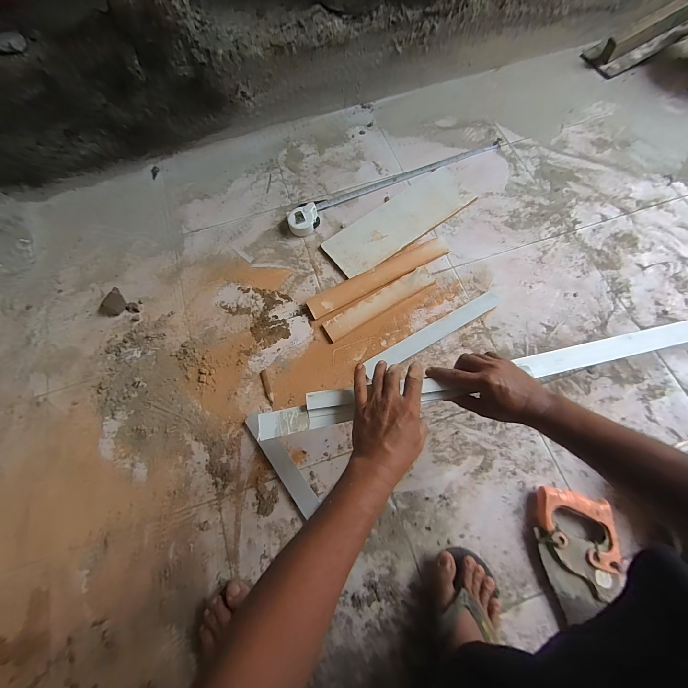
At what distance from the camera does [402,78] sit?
32.89 inches

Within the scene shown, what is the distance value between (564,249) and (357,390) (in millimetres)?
647

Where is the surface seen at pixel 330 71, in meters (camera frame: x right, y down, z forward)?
(-0.034, -0.694, 0.760)

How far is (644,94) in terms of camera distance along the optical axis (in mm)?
829

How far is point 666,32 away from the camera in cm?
84.6

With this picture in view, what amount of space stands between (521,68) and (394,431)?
116.0cm

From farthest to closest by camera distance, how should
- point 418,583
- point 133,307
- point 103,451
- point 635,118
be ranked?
point 635,118
point 133,307
point 103,451
point 418,583

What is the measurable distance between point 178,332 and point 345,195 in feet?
1.687

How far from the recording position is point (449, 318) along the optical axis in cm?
63.5

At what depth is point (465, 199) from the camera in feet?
2.415

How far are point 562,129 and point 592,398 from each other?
2.423ft

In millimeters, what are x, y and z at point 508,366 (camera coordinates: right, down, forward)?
(230, 31, 417)

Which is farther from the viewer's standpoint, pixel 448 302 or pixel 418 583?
pixel 448 302

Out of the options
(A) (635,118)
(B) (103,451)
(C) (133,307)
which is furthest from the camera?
(A) (635,118)

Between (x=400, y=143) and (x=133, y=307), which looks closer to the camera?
(x=133, y=307)

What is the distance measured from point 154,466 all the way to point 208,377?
0.621 feet

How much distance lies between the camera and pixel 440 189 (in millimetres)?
746

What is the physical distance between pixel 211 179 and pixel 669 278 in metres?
1.129

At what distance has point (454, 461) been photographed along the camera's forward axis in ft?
1.811

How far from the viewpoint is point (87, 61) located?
0.637 m

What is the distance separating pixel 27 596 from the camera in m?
0.506

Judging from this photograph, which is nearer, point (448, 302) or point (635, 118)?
point (448, 302)

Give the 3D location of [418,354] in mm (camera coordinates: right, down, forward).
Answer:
(155, 21, 621)
